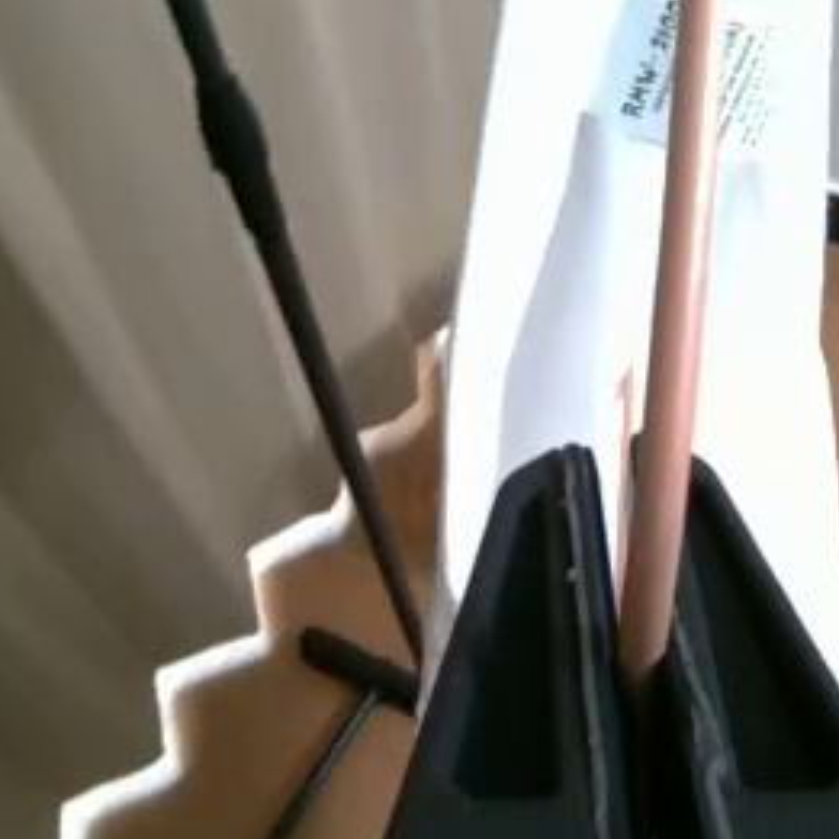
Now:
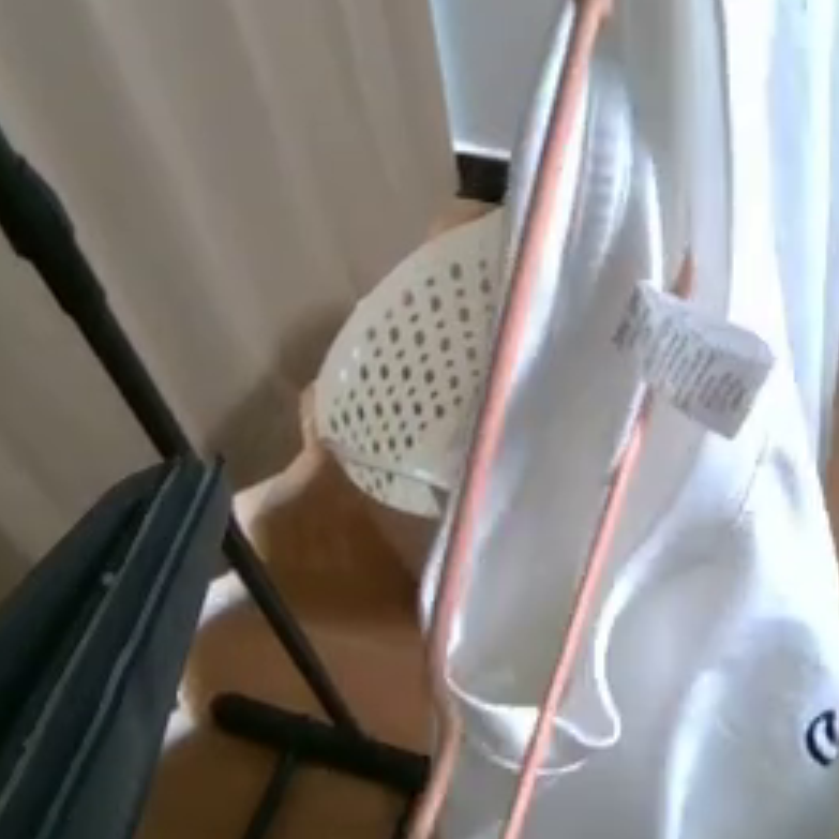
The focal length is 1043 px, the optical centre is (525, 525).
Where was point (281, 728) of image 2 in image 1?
[363, 667]
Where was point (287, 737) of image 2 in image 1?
[369, 677]
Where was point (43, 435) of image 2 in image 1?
[184, 350]
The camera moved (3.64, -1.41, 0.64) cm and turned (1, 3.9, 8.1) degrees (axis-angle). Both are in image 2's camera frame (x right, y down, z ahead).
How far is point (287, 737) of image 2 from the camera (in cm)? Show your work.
In image 1: (369, 677)
Lens distortion: small
Without the rotation = (369, 677) rotated by (-1, -3.9, -8.1) degrees = (320, 723)
Disparity in x = 320 - 287 = 33 px
Pixels from centre = 320 - 525 = -205 px
Depth = (focal length × move right - pixels from centre × move ahead) / disparity = (1043 × 3.64 - (-205) × 0.64) / 33 = (3796.52 - (-131.2)) / 33 = 3927.72 / 33 = 119.0 cm
